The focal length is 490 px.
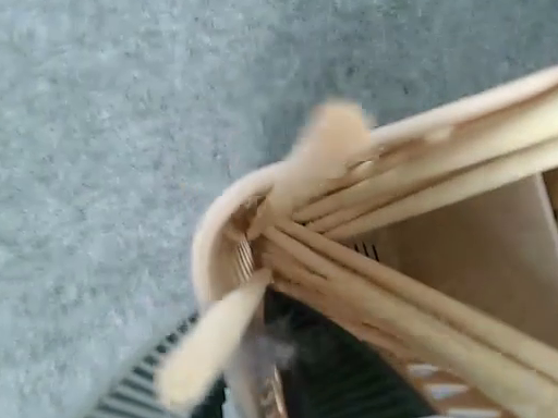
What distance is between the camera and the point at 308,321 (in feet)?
0.37

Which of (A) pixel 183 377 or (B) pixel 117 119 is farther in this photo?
(B) pixel 117 119

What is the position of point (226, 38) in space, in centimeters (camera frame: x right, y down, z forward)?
(-2.2, -7.2, 21.0)

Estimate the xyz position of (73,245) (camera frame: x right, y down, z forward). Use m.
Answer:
(-0.096, 0.017, 0.233)

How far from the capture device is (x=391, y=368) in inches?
3.67

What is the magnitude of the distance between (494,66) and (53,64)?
18.6cm

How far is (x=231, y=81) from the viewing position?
0.21 meters

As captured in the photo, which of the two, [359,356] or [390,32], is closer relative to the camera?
[359,356]

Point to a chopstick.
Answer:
[213,346]

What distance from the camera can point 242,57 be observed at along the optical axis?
8.34 inches

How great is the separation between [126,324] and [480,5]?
210mm

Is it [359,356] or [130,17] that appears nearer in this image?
[359,356]

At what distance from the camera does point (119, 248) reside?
0.23 m

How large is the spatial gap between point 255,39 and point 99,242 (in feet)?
0.38

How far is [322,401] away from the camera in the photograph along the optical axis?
87mm

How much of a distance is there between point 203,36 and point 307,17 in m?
0.04

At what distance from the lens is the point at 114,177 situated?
0.737 ft

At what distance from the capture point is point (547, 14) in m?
0.20
